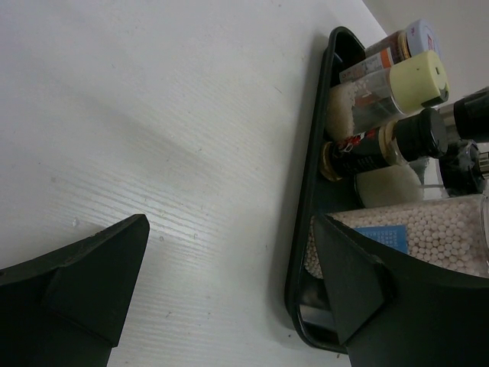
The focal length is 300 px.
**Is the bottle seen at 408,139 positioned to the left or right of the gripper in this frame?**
Right

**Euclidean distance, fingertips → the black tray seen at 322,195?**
17.3 cm

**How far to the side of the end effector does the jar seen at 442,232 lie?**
13.0 cm right

